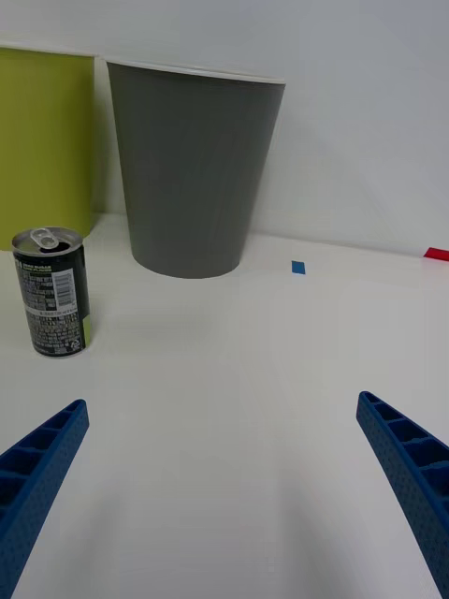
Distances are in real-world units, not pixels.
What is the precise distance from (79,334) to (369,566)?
0.268 m

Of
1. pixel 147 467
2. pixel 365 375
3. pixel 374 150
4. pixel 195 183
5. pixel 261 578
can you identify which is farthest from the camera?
pixel 374 150

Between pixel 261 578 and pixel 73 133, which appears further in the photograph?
pixel 73 133

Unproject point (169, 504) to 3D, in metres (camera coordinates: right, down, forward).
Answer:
(-0.032, 0.126, 0.228)

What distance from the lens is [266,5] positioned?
0.459 m

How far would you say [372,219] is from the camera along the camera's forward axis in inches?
23.38

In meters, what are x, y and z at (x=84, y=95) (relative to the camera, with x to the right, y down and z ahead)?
(-0.162, -0.245, 0.433)

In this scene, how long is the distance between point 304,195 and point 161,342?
0.361m

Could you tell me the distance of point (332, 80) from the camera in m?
0.495

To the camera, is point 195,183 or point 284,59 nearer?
point 195,183

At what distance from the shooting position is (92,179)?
51.5cm

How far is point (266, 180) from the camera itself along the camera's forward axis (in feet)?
1.891

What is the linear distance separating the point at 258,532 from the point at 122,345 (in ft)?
0.651

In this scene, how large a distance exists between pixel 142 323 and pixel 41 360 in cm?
10.2

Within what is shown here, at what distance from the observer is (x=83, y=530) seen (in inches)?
8.26

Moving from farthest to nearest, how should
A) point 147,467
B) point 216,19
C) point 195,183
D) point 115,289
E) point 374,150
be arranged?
1. point 374,150
2. point 216,19
3. point 115,289
4. point 195,183
5. point 147,467

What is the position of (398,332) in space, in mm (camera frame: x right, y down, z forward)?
(204, 35, 419)

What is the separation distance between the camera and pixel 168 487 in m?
0.237

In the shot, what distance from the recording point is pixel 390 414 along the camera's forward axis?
13.0 cm

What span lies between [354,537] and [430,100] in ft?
1.782

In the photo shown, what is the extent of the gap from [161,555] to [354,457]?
15.3cm

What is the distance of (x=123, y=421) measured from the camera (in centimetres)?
27.6

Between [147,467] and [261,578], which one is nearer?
[261,578]
